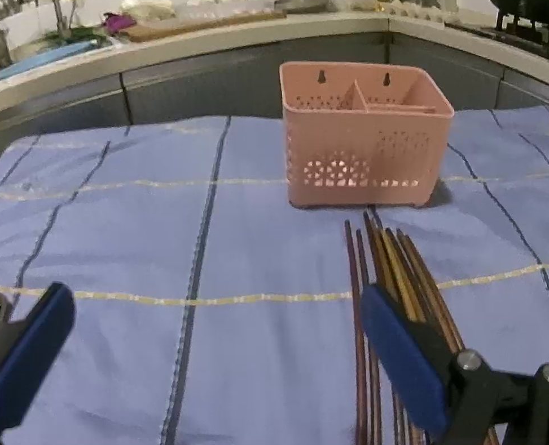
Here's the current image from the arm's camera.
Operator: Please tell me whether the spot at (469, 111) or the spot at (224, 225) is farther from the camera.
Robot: The spot at (469, 111) is the farther one.
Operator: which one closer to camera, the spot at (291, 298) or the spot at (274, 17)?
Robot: Closer: the spot at (291, 298)
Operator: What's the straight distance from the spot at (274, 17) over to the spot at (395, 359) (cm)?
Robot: roughly 86.2 cm
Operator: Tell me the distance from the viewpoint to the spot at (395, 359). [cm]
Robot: Its depth is about 9.0 cm.
